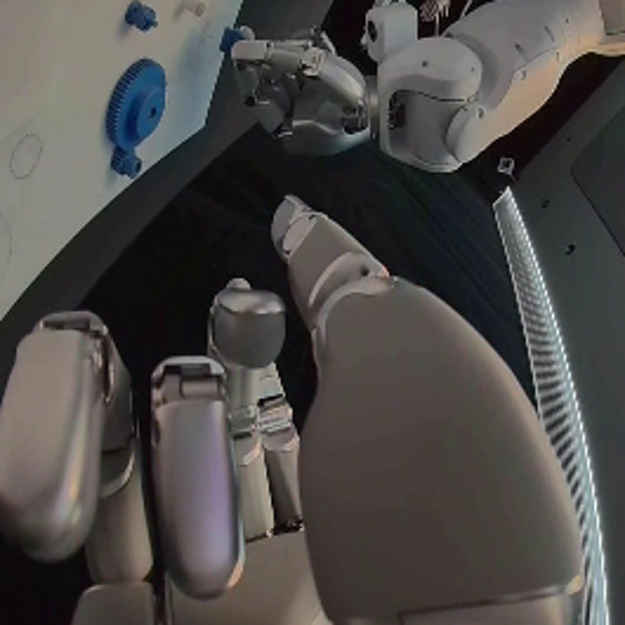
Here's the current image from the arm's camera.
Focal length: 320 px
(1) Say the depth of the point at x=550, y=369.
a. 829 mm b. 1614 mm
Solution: b.
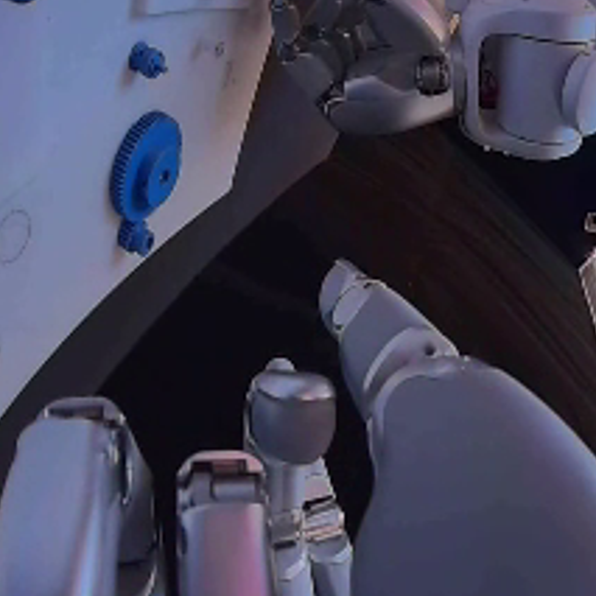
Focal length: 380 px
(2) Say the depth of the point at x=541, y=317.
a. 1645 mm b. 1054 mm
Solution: a.
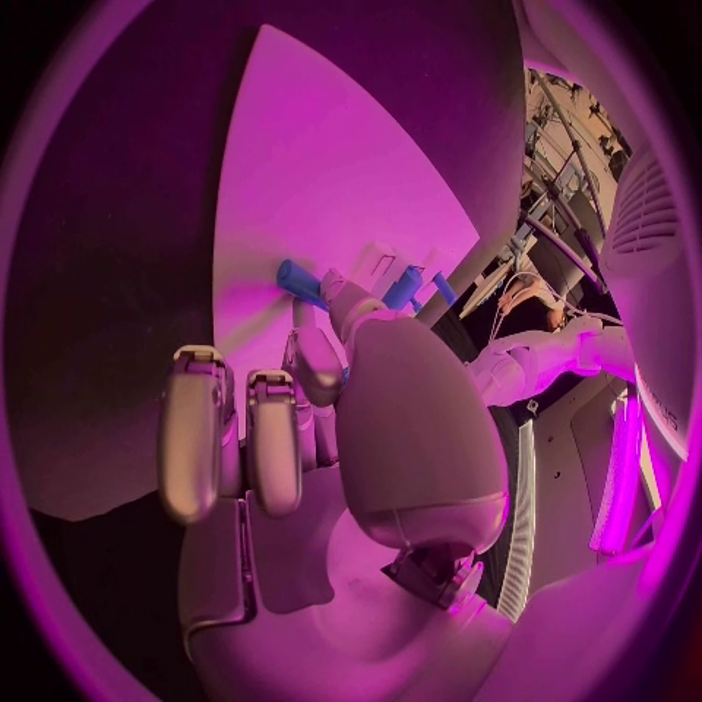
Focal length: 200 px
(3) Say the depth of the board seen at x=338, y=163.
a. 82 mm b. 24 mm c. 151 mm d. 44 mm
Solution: a.
